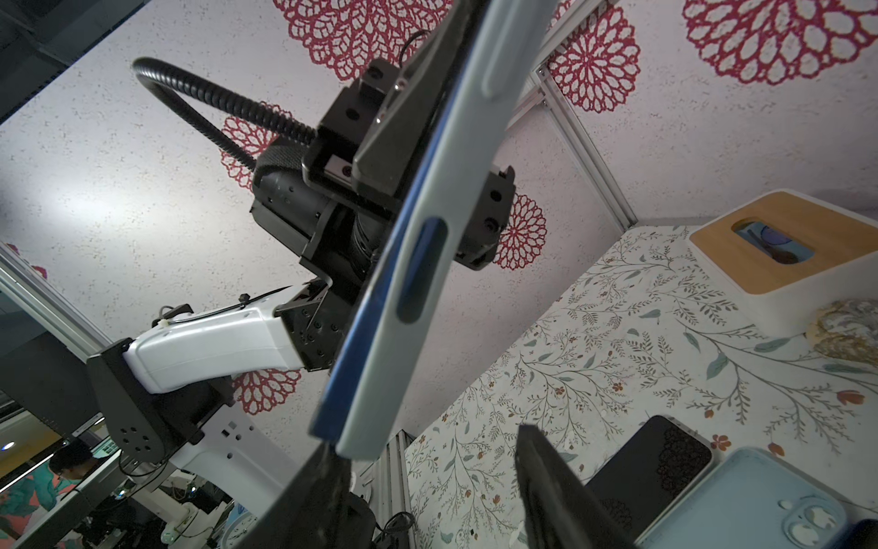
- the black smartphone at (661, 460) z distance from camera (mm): 327
